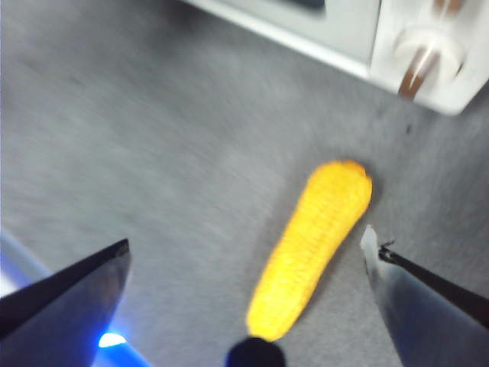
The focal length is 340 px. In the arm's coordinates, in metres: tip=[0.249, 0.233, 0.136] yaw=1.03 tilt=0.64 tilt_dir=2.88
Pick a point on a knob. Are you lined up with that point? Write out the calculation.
Knob: pixel (424, 57)
Where the gripper would land, going straight down: (280, 257)
Gap right in the picture ~ 0.082 m
Gap up in the picture ~ 0.097 m
Picture right, in the arm's axes = (cos(yaw), sin(yaw)) = (cos(1.03), sin(1.03)) = (0.515, 0.857)
Picture up, in the arm's axes = (-sin(yaw), cos(yaw)) = (-0.857, 0.515)
Move = gap right * picture right + gap up * picture up = 0.082 * (0.515, 0.857) + 0.097 * (-0.857, 0.515) = (-0.041, 0.120) m
New position = tip + move = (0.249, 0.233) + (-0.041, 0.120) = (0.208, 0.353) m
Distance to move = sqrt((-0.041)**2 + 0.120**2) = 0.127 m
Lined up (within 0.02 m)? 0.127 >= 0.02, so no
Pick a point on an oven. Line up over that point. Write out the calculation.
Oven: pixel (344, 30)
Where the gripper would land, going straight down: (280, 257)
Gap right in the picture ~ 0.046 m
Gap up in the picture ~ 0.135 m
Picture right, in the arm's axes = (cos(yaw), sin(yaw)) = (cos(1.03), sin(1.03)) = (0.515, 0.857)
Picture up, in the arm's axes = (-sin(yaw), cos(yaw)) = (-0.857, 0.515)
Move = gap right * picture right + gap up * picture up = 0.046 * (0.515, 0.857) + 0.135 * (-0.857, 0.515) = (-0.092, 0.109) m
New position = tip + move = (0.249, 0.233) + (-0.092, 0.109) = (0.157, 0.342) m
Distance to move = sqrt((-0.092)**2 + 0.109**2) = 0.143 m
Lined up already (within 0.02 m)? 0.143 >= 0.02, so no
